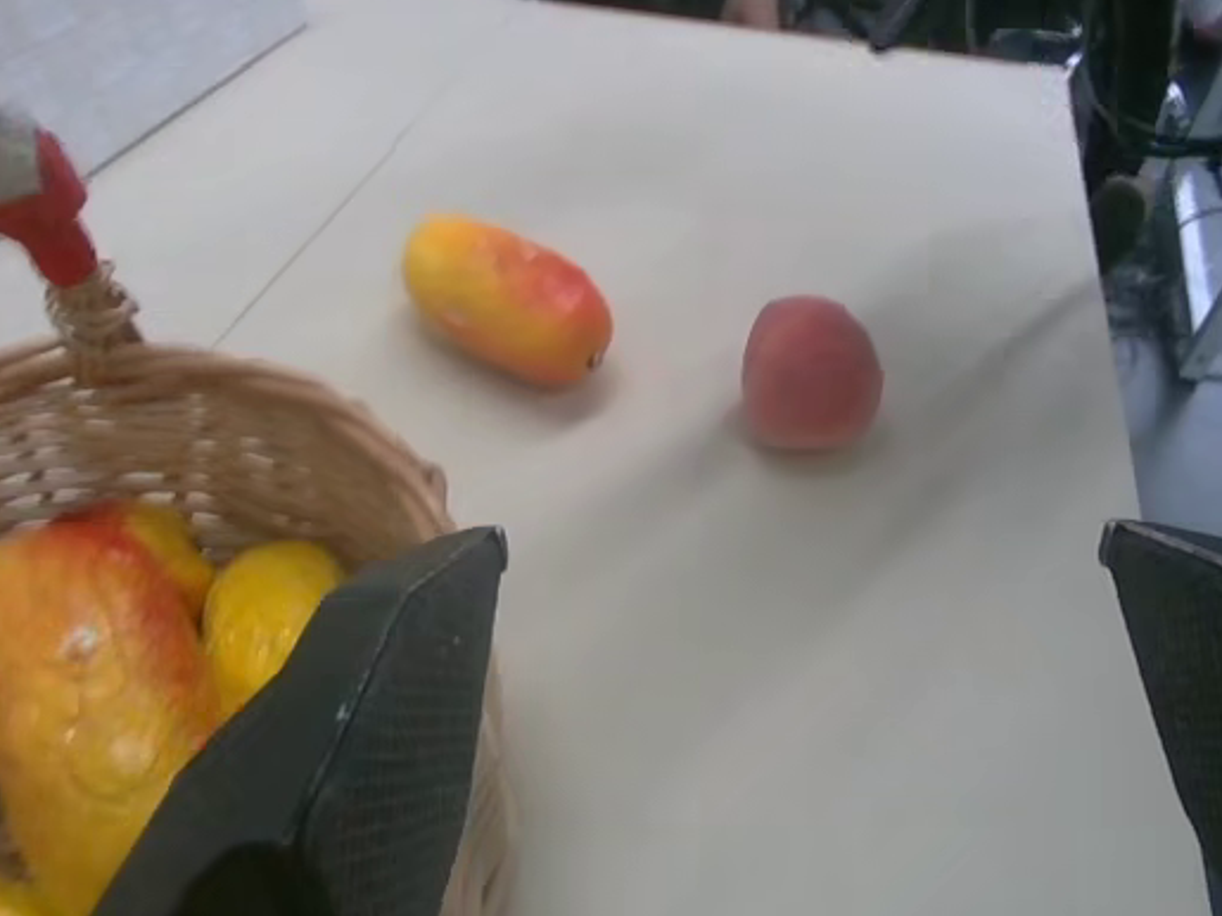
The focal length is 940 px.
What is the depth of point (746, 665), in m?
0.30
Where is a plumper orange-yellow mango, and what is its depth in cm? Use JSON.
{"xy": [501, 295], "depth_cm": 37.0}
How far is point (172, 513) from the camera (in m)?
0.26
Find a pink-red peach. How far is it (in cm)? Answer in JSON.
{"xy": [812, 378], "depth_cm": 34.1}
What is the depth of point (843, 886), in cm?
24.9
